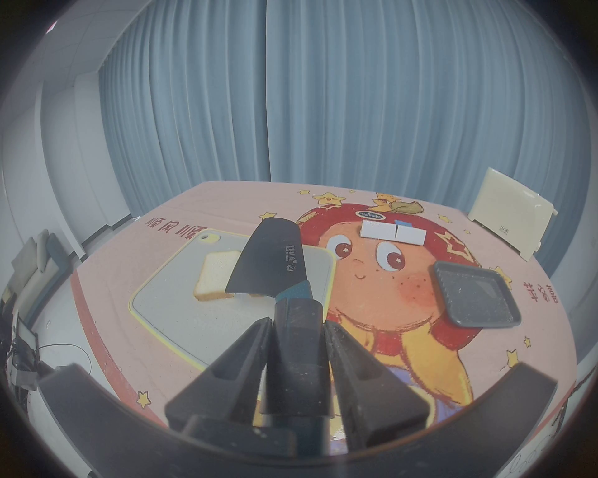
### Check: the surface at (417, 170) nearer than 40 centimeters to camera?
nope

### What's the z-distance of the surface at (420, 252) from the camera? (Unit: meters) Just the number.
0.233

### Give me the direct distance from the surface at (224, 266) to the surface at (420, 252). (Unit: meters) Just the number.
0.303

